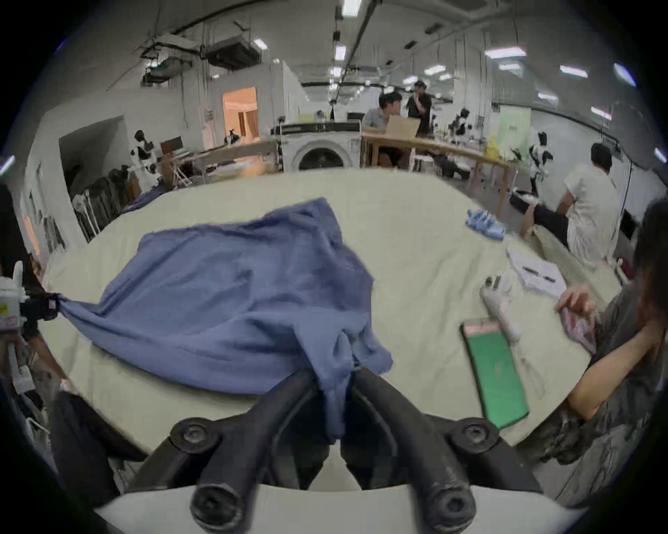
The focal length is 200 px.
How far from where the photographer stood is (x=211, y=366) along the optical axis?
184 millimetres

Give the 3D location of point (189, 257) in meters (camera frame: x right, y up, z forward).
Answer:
(-0.322, 0.021, 0.366)

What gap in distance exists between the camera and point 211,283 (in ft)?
1.025

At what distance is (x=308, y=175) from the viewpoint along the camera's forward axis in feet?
2.927

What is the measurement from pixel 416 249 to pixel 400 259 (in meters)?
0.058

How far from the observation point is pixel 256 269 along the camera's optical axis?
0.326 meters

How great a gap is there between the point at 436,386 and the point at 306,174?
0.986 meters

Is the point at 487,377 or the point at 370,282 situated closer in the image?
the point at 487,377

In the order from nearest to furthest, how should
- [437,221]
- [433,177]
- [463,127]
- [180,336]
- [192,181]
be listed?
[180,336] → [437,221] → [433,177] → [463,127] → [192,181]

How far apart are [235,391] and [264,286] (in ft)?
0.555

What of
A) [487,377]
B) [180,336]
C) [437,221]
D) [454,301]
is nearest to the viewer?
[487,377]

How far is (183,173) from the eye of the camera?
3.532 m

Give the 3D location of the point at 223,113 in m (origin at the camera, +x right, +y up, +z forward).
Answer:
(-3.340, 4.661, 4.183)

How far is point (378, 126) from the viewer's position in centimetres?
173.1

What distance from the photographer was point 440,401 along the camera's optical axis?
17.3 cm

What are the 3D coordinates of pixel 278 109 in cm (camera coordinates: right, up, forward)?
(-163.9, 463.2, 445.5)

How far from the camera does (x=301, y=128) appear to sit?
3.861 ft

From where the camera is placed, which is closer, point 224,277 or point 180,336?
point 180,336

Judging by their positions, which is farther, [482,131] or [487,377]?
[482,131]

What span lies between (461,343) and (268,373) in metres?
0.250

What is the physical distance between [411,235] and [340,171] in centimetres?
66.7

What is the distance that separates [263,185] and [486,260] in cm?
86.5

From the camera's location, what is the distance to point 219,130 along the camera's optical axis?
14.622ft
